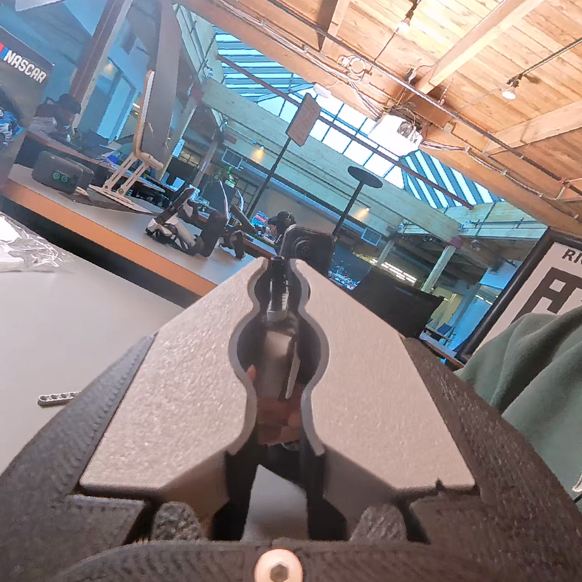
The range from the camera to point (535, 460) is 6.9 cm.
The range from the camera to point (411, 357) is 9.1 cm.
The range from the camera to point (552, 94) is 413.6 cm.
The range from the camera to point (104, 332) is 46.2 cm.
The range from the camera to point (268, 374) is 24.8 cm.
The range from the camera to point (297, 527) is 31.1 cm.
